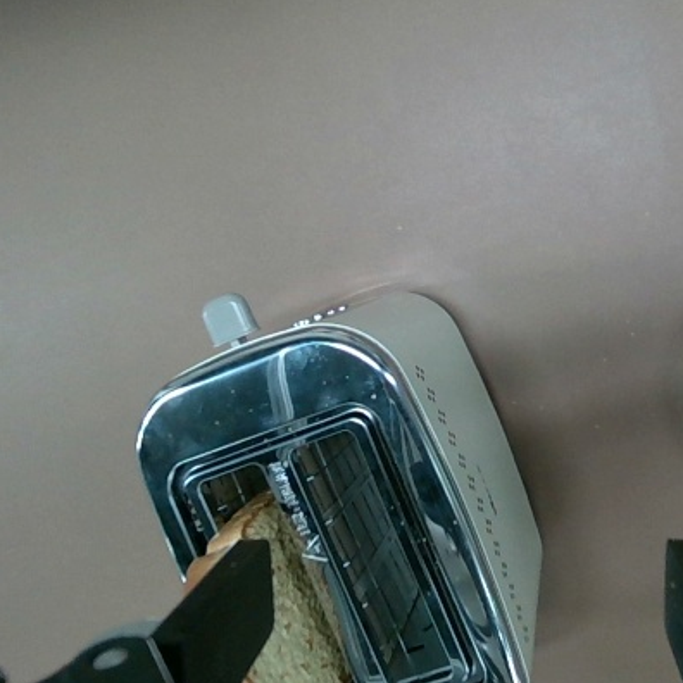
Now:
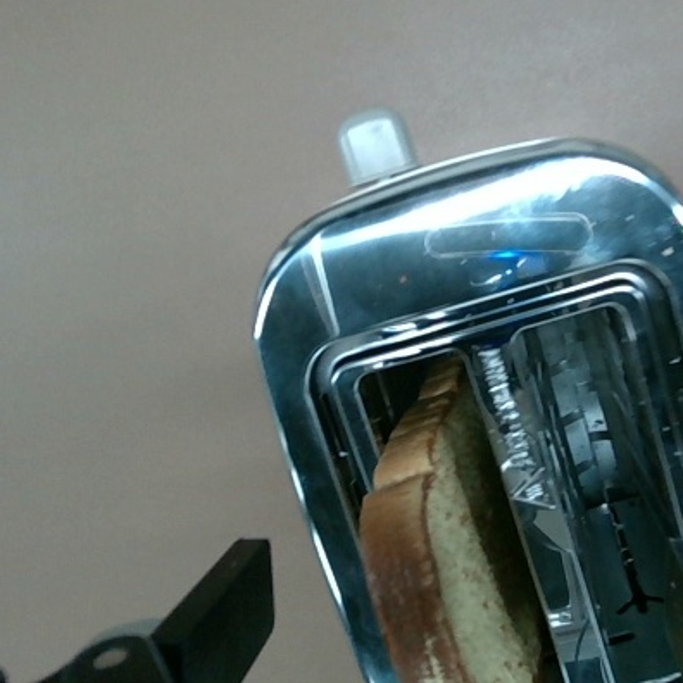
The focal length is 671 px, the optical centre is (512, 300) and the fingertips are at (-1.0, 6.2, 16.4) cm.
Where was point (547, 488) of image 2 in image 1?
[323, 548]
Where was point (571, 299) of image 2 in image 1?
[321, 428]
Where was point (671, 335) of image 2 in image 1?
[385, 448]
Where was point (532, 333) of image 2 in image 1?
[306, 449]
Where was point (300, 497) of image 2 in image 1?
[175, 560]
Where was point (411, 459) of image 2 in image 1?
[231, 534]
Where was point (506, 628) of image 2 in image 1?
[313, 641]
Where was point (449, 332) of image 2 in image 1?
[250, 452]
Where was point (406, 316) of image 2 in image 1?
[221, 445]
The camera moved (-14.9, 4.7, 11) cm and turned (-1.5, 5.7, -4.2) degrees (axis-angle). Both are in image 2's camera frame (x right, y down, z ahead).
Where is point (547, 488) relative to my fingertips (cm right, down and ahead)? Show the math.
In image 1: (323, 548)
Lens distortion: small
With the camera's turn undone = (323, 548) rotated by (1.5, -5.7, 4.2) degrees = (233, 519)
Parallax in x = 233 − 547 = -314 px
Pixels from centre = 233 − 512 = -279 px
Depth = (focal length × move right − pixels from centre × move ahead) / parallax = (671 × (-14.9) − (-279) × 11) / (-314) = (-9997.9 − (-3069)) / (-314) = -6928.9 / (-314) = 22.1 cm
Right of the camera = (x − centre x) × depth / focal length = (547 − 512) × 22.1 / 671 = 1.2 cm
Down from the camera = (y − centre y) × depth / focal length = (488 − 300) × 22.1 / 671 = 6.2 cm
From the fingertips = (right, down, depth) − fingertips = (1.2, 6.2, 22.1) − (-1.0, 6.2, 16.4) = (2.2, 0.0, 5.7) cm
Between the fingers? no
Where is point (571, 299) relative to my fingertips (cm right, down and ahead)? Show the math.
In image 1: (321, 428)
Lens distortion: small
With the camera's turn undone = (321, 428) rotated by (1.5, -5.7, 4.2) degrees = (239, 397)
Parallax in x = 239 − 571 = -332 px
Pixels from centre = 239 − 512 = -273 px
Depth = (focal length × move right − pixels from centre × move ahead) / parallax = (671 × (-14.9) − (-273) × 11) / (-332) = (-9997.9 − (-3003)) / (-332) = -6994.9 / (-332) = 21.1 cm
Right of the camera = (x − centre x) × depth / focal length = (571 − 512) × 21.1 / 671 = 1.9 cm
Down from the camera = (y − centre y) × depth / focal length = (299 − 300) × 21.1 / 671 = 0.0 cm
From the fingertips = (right, down, depth) − fingertips = (1.9, 0.0, 21.1) − (-1.0, 6.2, 16.4) = (2.9, -6.2, 4.7) cm
Between the fingers? no
